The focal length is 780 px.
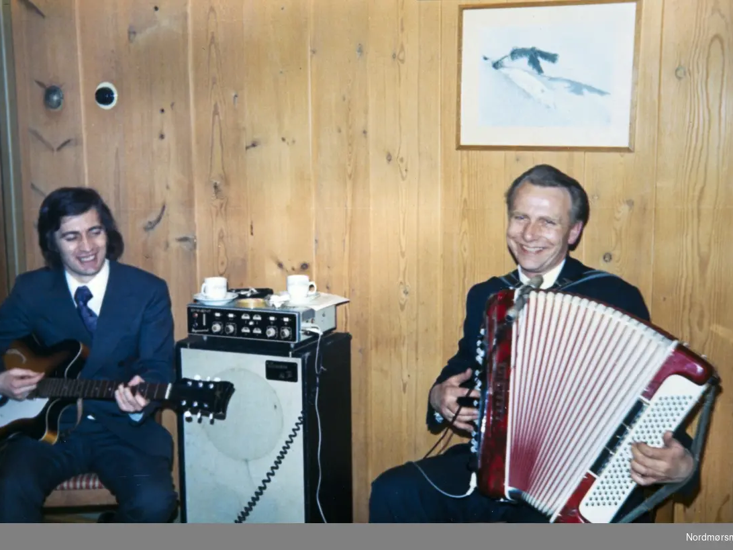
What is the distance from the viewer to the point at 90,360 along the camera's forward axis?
7.46 feet

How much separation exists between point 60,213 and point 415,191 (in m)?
1.08

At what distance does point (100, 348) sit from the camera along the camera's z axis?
2278 mm

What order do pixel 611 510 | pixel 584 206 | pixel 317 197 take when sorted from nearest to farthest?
pixel 611 510, pixel 584 206, pixel 317 197

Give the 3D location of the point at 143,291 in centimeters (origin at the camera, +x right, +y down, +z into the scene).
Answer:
(-68, 5, 236)

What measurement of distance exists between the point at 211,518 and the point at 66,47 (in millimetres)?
1660

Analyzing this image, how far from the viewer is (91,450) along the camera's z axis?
2243 millimetres

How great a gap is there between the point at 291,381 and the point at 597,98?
119cm

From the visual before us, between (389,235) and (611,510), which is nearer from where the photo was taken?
(611,510)

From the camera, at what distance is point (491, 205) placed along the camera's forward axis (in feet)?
7.73

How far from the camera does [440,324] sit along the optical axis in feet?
8.08

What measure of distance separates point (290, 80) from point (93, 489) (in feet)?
4.51

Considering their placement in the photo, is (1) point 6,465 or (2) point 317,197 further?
(2) point 317,197

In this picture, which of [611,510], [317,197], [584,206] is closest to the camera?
[611,510]

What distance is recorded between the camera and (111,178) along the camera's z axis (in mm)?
2703

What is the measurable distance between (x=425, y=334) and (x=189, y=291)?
2.75 feet

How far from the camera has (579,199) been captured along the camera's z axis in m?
2.09

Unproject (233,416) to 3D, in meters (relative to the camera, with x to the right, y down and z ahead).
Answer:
(-0.40, 0.43, 2.34)

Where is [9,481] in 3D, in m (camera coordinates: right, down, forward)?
(-0.97, 0.56, 2.10)

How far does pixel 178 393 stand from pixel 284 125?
0.93 meters

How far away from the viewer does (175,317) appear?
2714mm

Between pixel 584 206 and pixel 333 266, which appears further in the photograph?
pixel 333 266

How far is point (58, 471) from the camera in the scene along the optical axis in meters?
2.17
